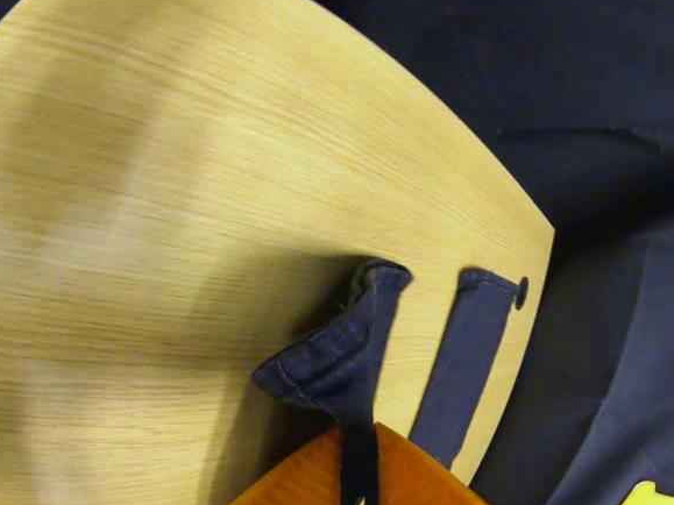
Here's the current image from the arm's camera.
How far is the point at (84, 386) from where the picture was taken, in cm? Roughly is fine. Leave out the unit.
12
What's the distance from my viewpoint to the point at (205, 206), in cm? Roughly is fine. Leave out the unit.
16
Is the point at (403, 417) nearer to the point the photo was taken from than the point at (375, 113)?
no
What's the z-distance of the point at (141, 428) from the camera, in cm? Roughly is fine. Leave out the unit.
14
